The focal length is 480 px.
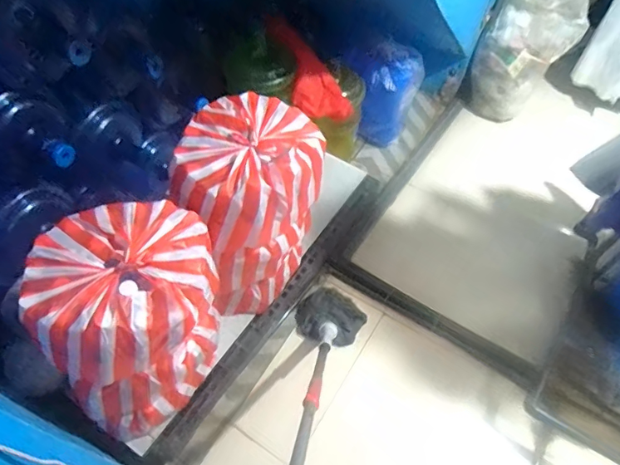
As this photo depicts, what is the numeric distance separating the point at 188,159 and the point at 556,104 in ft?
6.373

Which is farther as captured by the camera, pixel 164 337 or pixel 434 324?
pixel 434 324

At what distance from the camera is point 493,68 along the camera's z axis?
6.638 feet

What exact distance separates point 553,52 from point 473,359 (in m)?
1.265

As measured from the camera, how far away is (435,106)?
2244 mm

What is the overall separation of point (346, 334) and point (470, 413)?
47.4 centimetres

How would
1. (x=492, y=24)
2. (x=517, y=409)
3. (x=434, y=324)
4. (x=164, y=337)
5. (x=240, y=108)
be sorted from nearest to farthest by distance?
(x=164, y=337) < (x=240, y=108) < (x=517, y=409) < (x=434, y=324) < (x=492, y=24)

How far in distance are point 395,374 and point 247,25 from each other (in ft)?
4.080

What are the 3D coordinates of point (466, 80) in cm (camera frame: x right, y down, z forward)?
(69.9, -68.0, 212.7)

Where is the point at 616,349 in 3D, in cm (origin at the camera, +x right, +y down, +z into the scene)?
(85.9, 32.8, 133.8)

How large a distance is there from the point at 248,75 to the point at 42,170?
0.679 meters

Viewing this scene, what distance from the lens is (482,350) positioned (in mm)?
1582

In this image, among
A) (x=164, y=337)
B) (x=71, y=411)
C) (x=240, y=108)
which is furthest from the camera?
(x=71, y=411)

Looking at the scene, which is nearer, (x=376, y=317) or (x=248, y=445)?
(x=248, y=445)

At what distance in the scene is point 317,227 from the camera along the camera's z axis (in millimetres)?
1687

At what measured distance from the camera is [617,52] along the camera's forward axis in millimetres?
1984

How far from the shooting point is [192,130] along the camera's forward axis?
106.2 centimetres

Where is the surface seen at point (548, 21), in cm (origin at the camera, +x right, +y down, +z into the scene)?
(91.2, -81.0, 182.7)

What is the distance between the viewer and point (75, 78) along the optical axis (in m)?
1.152

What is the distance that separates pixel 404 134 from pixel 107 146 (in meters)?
1.309

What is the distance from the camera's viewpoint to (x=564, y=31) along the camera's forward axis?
74.06 inches

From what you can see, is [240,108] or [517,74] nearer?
[240,108]

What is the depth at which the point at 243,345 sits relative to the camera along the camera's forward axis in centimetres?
144.2
